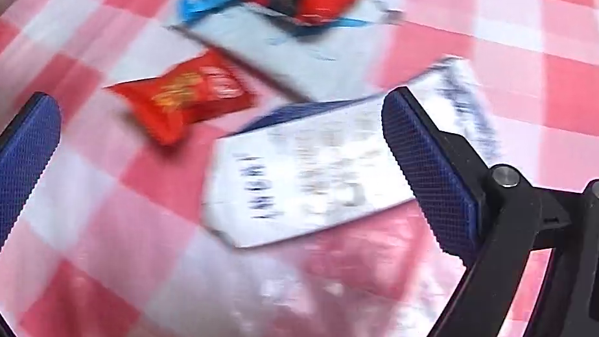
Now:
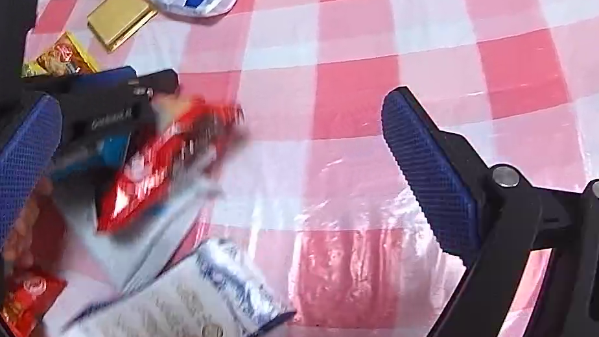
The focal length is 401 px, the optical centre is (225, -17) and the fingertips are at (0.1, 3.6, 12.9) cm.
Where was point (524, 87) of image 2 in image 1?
out of view
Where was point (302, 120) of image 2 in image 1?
[534, 104]
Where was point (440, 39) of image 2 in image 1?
out of view
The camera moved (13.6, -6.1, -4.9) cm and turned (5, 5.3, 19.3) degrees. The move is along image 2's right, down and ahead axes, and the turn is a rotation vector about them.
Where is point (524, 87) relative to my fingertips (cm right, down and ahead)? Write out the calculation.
Match in image 1: out of view, so can't triangulate
Estimated depth ≈ 18.5 cm
Right of the camera ≈ 18.1 cm
Down from the camera ≈ 6.3 cm
From the fingertips = (right, down, depth) - fingertips = (18.1, 6.3, 18.5) - (0.1, 3.6, 12.9) = (18.0, 2.7, 5.6) cm
Would closing now pinch that exact spot? no
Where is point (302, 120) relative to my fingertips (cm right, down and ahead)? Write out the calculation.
Match in image 1: (534, 104)
Lens distortion: too large to triangulate
Estimated depth ≈ 23.9 cm
Right of the camera ≈ 4.9 cm
Down from the camera ≈ 8.7 cm
From the fingertips = (right, down, depth) - fingertips = (4.9, 8.7, 23.9) - (0.1, 3.6, 12.9) = (4.8, 5.1, 11.0) cm
Would closing now pinch that exact spot? no
